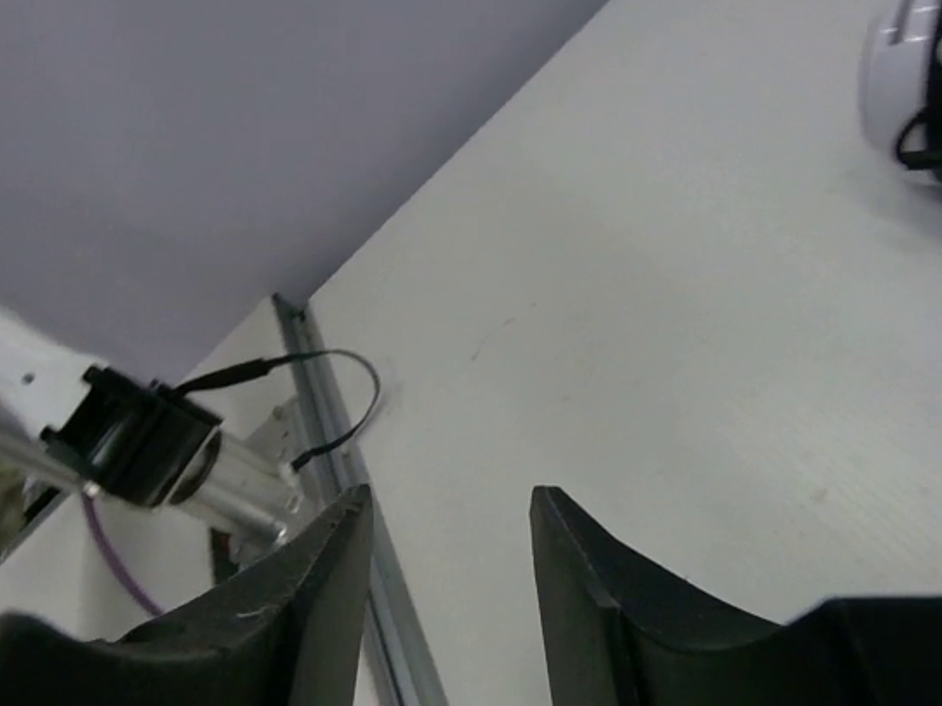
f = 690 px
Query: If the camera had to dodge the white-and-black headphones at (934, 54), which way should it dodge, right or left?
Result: Left
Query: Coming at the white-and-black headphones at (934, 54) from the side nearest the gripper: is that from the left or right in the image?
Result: Left
